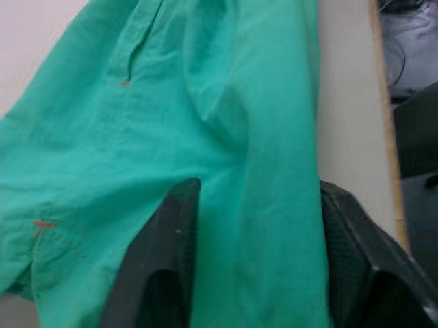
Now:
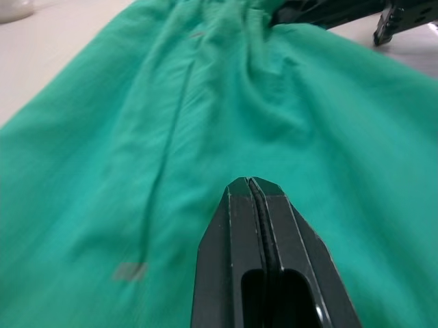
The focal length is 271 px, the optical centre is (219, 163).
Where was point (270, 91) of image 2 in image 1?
out of view
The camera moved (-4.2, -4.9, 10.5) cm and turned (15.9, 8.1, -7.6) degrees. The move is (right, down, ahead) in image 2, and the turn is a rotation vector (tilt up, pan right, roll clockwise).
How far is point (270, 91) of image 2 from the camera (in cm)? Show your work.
In image 1: out of view, so can't triangulate
Depth ≈ 12.9 cm
